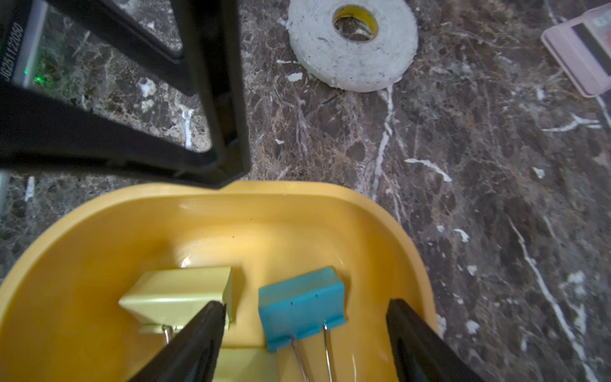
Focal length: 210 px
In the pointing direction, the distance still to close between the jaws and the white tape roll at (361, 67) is 14.8 cm.
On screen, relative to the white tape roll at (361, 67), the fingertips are lower.
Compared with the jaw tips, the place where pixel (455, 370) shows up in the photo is lower.
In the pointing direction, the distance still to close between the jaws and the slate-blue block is 2.3 cm.
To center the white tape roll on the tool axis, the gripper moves 4.9 cm to the right and 9.5 cm up.
